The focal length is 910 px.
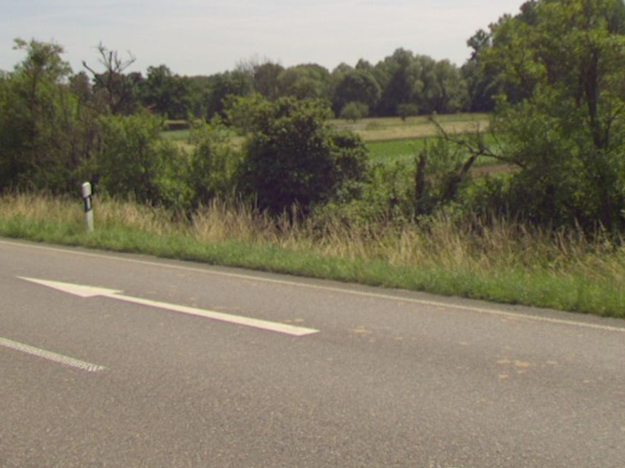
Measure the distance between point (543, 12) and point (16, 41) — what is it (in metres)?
22.3

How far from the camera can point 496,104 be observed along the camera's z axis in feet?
57.6

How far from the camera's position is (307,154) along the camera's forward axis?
2086 cm

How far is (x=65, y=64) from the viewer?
114 feet

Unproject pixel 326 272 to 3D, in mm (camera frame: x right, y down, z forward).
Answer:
(148, 421, 10670)

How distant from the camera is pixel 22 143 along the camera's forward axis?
31855mm

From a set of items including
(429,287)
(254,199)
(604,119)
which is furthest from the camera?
(254,199)

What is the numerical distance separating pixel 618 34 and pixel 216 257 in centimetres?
802

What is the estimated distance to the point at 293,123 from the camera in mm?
19809

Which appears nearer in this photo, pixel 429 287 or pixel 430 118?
pixel 429 287

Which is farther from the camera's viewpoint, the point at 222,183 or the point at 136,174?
the point at 136,174

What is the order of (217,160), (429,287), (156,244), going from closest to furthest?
(429,287) < (156,244) < (217,160)

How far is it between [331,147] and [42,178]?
44.0 ft

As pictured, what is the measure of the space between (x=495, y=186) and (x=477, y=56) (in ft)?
8.91

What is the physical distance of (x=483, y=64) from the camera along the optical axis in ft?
61.0

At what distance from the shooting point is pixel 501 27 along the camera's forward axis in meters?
17.6

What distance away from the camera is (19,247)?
47.6 feet

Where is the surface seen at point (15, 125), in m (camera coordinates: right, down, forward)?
(-10.51, -3.71, 31.44)

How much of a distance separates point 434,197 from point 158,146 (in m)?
7.35

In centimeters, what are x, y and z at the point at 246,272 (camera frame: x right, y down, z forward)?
(-83, 45, 1139)

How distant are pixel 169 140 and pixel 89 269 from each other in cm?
1337

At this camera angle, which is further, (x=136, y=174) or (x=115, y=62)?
(x=115, y=62)

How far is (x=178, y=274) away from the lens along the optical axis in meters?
11.0
